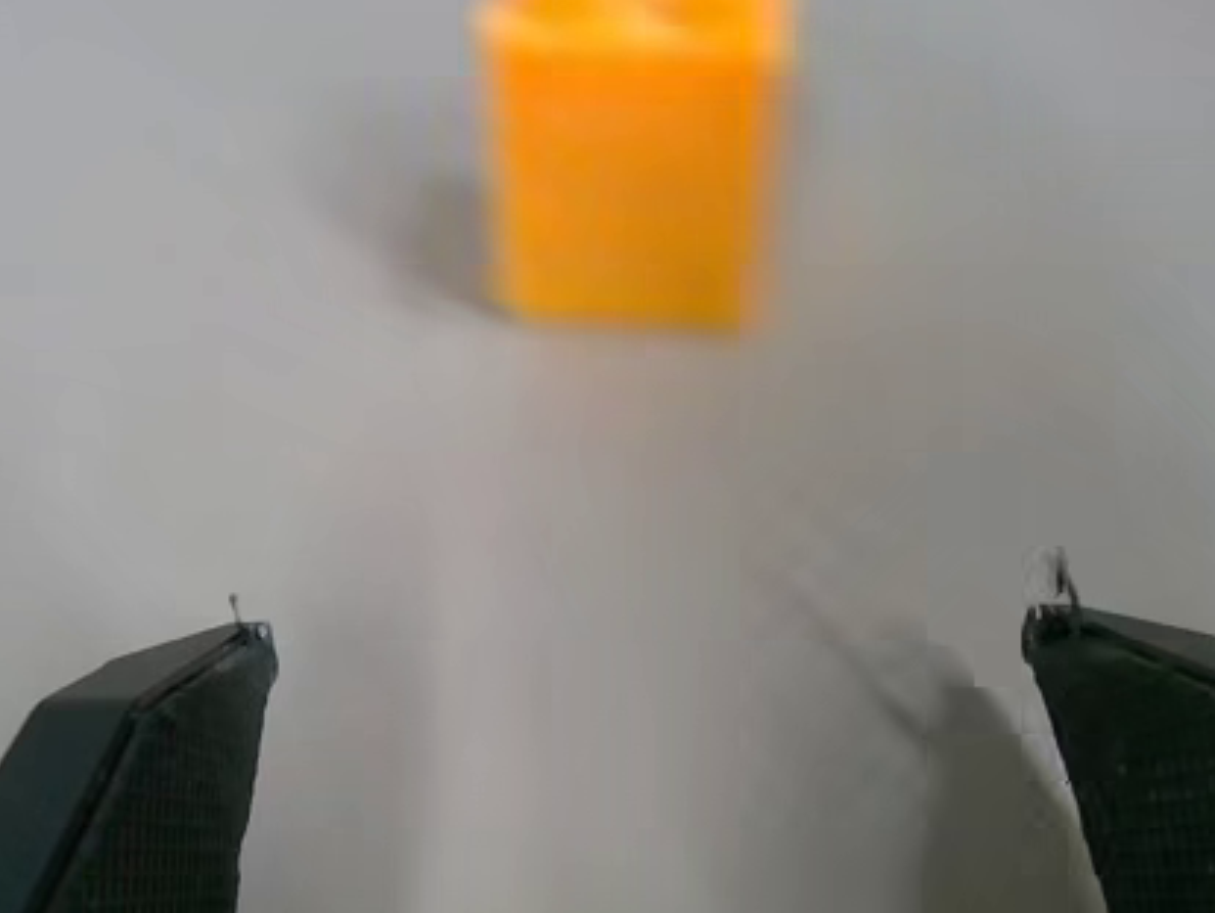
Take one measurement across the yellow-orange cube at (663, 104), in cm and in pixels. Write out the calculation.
Actual span ≈ 3.1 cm
Endpoints: (485, 97), (781, 110)
Apparent span = √((781 - 485)² + (110 - 97)²) = 296 px
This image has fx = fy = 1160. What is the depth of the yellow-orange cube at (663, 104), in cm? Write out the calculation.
Depth = focal length · actual span / apparent span = 1160 · 3.1 / 296 = 12.1 cm
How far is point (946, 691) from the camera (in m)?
0.114
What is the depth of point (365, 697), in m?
0.115
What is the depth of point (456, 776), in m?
0.109
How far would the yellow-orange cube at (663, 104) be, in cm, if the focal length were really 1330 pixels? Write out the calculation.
Depth = focal length · actual span / apparent span = 1330 · 3.1 / 296 = 13.9 cm
